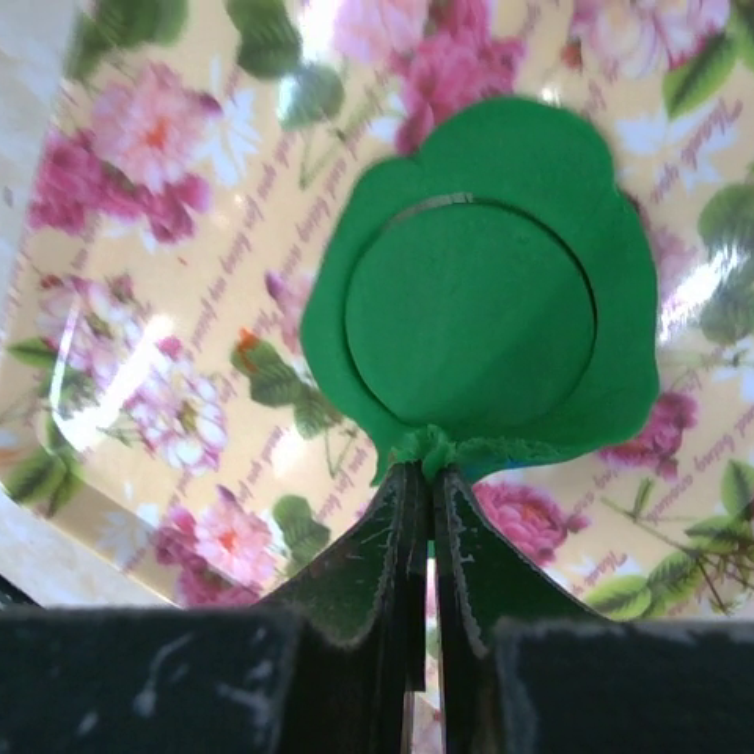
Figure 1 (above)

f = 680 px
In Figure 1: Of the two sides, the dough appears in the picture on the right.
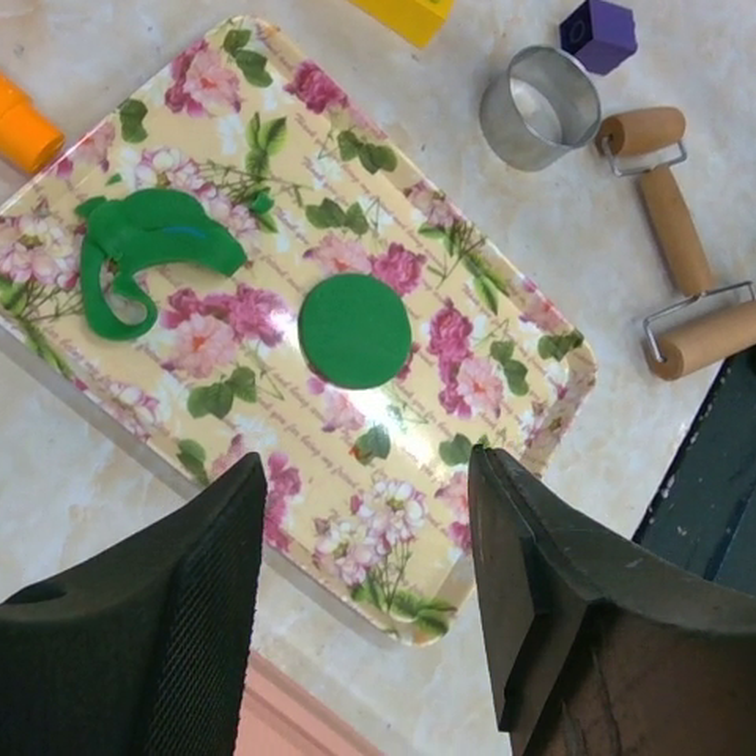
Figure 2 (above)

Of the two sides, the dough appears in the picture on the left.
